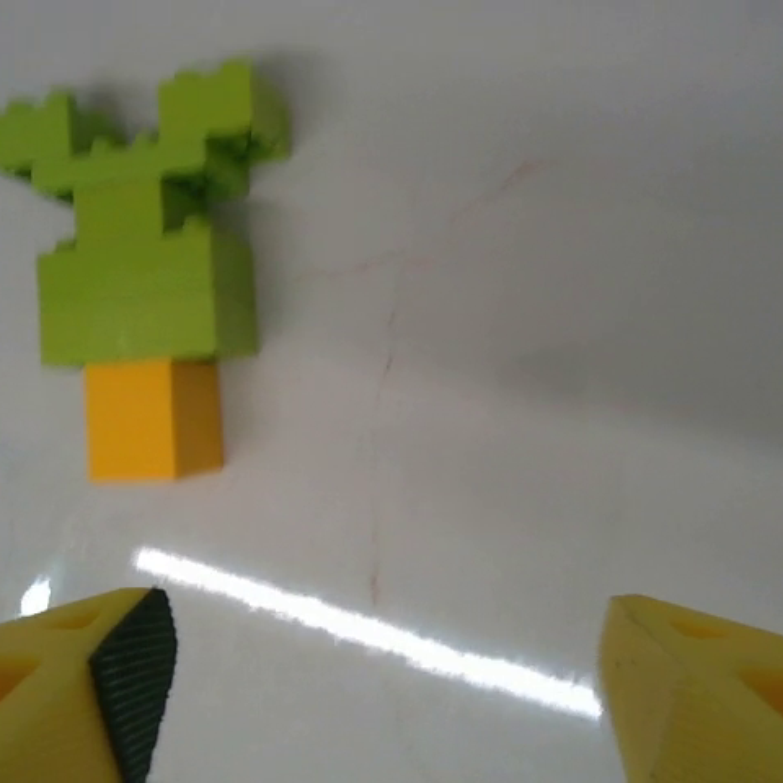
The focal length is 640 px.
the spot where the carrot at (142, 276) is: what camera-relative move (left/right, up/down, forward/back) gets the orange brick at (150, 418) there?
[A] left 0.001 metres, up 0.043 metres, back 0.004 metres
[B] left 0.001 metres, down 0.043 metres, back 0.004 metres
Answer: A
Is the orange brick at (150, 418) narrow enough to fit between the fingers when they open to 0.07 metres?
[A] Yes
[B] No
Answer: A
